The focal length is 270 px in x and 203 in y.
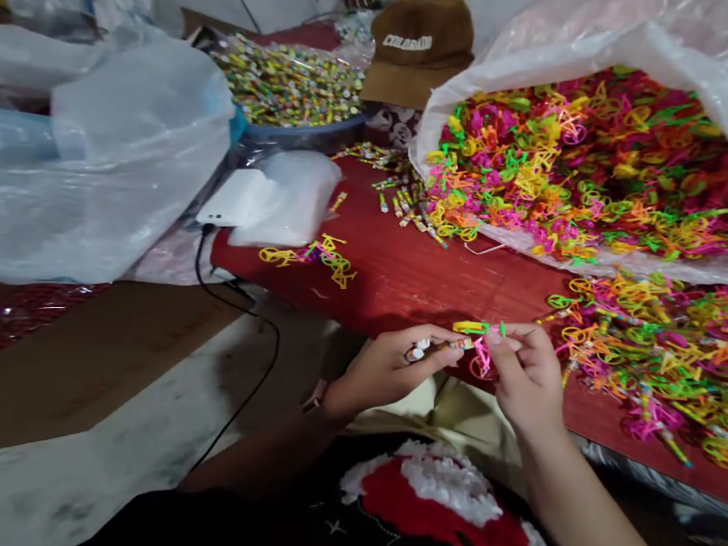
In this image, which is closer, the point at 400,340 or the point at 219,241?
the point at 400,340

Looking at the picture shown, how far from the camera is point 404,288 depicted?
16.65 inches

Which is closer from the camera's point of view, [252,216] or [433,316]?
[433,316]

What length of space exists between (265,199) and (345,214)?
0.135m

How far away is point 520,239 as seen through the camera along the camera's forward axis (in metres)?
0.437

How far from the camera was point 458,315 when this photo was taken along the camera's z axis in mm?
394

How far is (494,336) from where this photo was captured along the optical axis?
0.250 metres

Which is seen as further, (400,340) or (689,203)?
(689,203)

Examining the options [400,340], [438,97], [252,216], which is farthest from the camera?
[252,216]

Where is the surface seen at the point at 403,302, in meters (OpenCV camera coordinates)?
(0.061, 0.061, 0.409)

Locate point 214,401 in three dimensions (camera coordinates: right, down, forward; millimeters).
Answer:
(-448, 519, 923)

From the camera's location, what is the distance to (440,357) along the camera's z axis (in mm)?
260

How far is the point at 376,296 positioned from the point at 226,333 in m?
0.762

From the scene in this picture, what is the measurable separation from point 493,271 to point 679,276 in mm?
281

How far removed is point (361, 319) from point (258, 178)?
0.377 metres

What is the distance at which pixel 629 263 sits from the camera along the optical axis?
1.262ft

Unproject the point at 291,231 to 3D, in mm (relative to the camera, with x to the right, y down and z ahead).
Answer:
(-112, -86, 460)

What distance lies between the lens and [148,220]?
1.359 feet

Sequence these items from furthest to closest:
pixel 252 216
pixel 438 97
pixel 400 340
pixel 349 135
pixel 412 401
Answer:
pixel 349 135, pixel 252 216, pixel 412 401, pixel 438 97, pixel 400 340

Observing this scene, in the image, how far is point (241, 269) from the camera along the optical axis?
464 millimetres

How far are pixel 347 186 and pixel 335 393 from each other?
47.7 cm

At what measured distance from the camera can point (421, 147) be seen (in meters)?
0.410

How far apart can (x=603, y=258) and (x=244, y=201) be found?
62.4 cm
